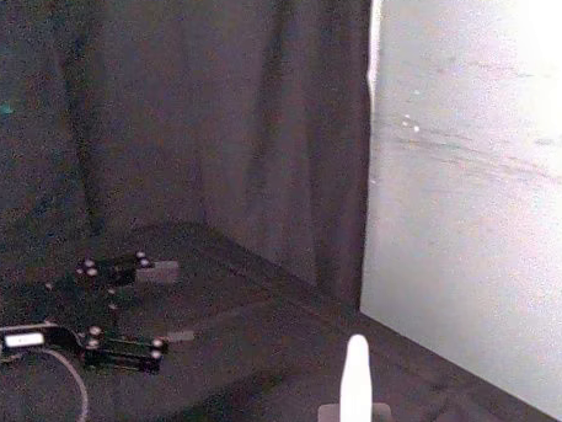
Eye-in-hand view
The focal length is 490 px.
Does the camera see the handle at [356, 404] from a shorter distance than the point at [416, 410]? yep
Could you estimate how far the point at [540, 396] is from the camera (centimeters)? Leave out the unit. 72
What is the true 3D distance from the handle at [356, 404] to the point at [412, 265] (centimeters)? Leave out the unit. 78
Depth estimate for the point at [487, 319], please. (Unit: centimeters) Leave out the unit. 78
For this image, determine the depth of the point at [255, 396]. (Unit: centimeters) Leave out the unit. 44
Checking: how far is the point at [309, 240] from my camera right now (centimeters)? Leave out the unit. 95
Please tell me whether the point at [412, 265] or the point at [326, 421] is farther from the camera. point at [412, 265]
